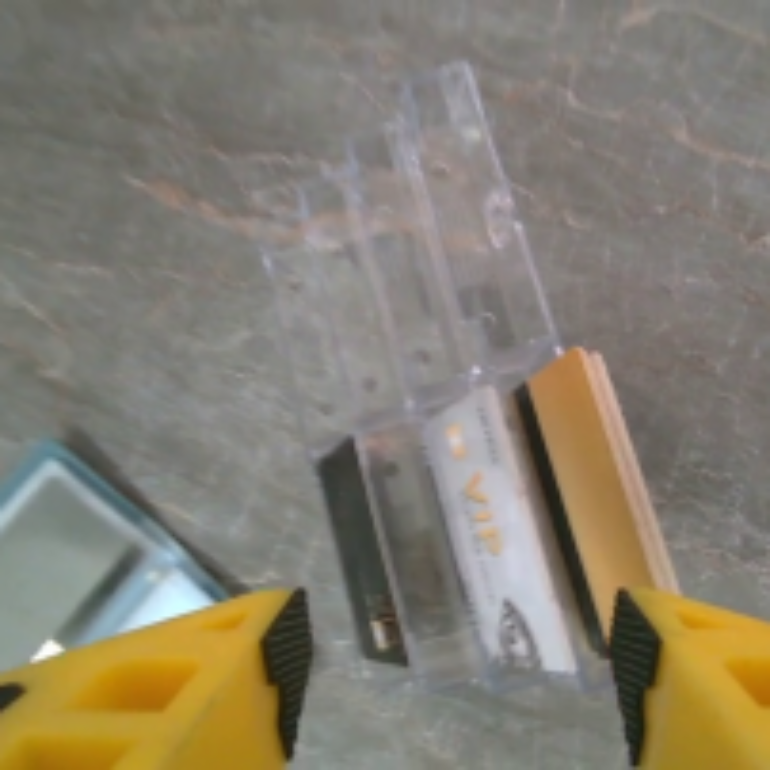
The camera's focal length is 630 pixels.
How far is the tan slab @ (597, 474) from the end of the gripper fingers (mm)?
Around 82 millimetres
